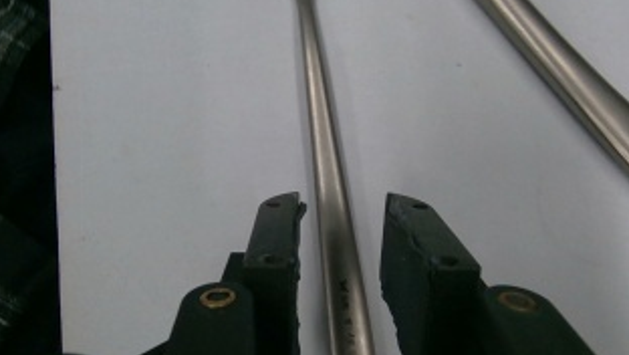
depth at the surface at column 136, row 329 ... 125 mm.
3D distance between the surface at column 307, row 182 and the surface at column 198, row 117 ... 39 mm.
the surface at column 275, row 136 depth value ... 136 mm.
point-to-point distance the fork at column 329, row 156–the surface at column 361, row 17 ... 47 mm.
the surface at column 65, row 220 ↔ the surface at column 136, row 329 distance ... 39 mm.
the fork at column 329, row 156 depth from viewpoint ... 134 mm.
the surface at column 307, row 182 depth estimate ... 134 mm.
